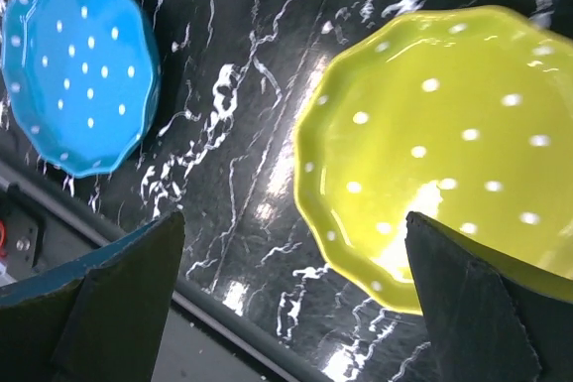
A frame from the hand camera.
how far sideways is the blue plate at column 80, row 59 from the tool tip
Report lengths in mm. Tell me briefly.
That's 201 mm to the left.

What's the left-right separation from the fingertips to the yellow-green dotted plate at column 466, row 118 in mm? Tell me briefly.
My estimate is 106 mm to the right.

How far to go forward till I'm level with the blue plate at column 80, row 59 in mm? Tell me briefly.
Something like 232 mm.

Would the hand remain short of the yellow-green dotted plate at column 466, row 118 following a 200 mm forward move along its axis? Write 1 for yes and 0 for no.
0

